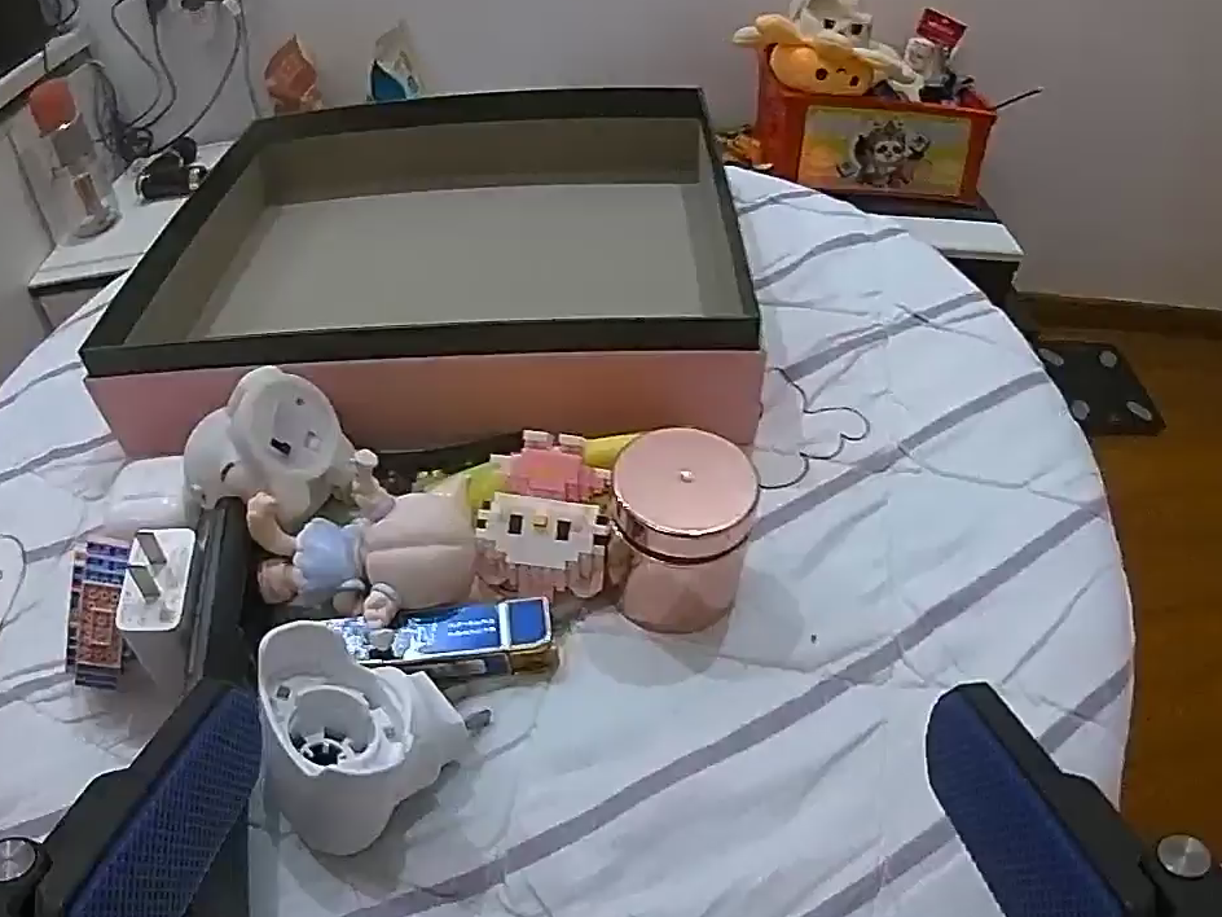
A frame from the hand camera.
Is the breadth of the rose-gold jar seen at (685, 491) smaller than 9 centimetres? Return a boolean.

true

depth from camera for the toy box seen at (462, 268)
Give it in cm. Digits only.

40.6

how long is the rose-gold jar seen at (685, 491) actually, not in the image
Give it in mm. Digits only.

65

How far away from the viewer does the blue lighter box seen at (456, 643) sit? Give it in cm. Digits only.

24.5

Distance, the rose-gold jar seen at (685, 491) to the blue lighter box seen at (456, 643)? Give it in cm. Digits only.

8.5

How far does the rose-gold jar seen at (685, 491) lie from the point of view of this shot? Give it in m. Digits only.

0.237

